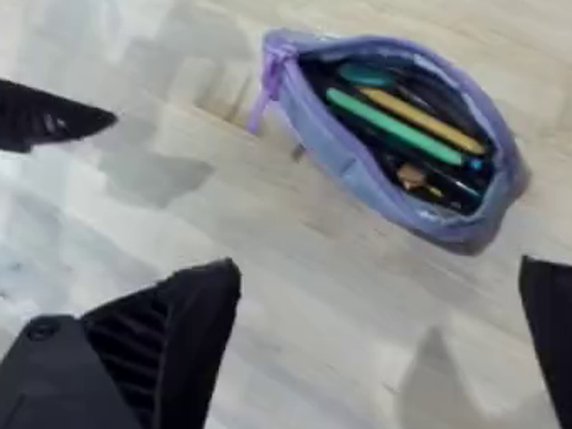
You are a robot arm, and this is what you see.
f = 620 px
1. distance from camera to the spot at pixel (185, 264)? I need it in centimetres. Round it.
Close to 52 cm.
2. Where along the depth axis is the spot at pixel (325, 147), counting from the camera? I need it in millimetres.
About 412 mm from the camera.
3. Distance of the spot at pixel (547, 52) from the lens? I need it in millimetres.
451 mm or so.
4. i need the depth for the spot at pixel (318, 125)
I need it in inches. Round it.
16 in or so.
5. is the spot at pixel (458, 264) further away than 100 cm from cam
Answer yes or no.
No
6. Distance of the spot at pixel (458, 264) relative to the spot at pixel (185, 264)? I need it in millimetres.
They're about 223 mm apart.
